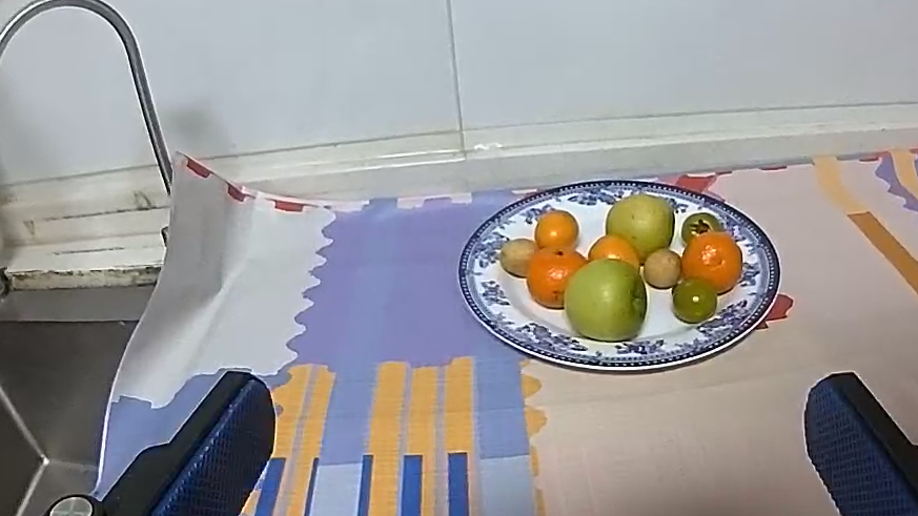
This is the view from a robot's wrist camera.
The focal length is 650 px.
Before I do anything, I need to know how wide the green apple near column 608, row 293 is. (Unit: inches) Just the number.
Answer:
1.9
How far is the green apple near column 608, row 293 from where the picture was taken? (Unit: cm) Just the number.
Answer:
36.3
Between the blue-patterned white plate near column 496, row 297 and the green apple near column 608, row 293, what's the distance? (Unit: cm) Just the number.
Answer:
8.5
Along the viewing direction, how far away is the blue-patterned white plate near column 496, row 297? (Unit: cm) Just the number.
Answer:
41.4
